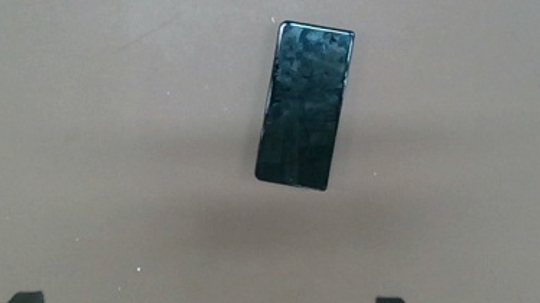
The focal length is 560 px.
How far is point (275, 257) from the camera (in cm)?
56.3
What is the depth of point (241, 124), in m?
0.549
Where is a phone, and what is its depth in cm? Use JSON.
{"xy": [311, 67], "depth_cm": 53.4}
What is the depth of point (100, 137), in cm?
55.1
